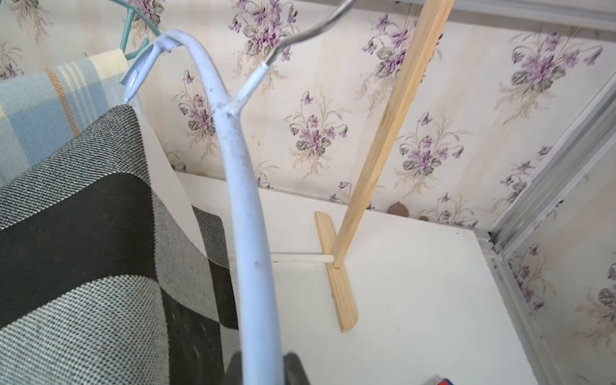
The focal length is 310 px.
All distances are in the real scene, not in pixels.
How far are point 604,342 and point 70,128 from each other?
2.598 feet

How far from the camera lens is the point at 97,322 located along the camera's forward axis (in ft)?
0.43

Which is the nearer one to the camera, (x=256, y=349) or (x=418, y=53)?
(x=256, y=349)

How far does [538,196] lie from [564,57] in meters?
0.24

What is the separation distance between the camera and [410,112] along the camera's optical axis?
60.6 cm

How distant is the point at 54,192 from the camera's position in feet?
0.57

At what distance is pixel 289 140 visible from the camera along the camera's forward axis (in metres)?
0.64

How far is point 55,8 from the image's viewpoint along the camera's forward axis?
1.645 feet

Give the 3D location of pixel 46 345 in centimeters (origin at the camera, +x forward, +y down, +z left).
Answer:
(12.3, 6.5, 11.9)

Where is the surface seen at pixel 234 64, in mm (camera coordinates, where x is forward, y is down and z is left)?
(556, -221, 139)

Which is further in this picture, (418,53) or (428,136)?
(428,136)

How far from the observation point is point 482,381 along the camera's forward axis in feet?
1.59

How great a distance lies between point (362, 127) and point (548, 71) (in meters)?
0.28

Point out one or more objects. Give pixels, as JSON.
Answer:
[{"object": "pale blue hanger", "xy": [248, 204]}]

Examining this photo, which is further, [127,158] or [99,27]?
[99,27]

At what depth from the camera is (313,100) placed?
594 mm

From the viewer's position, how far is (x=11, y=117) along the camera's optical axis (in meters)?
0.27

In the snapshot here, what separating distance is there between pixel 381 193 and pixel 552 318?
1.149 ft
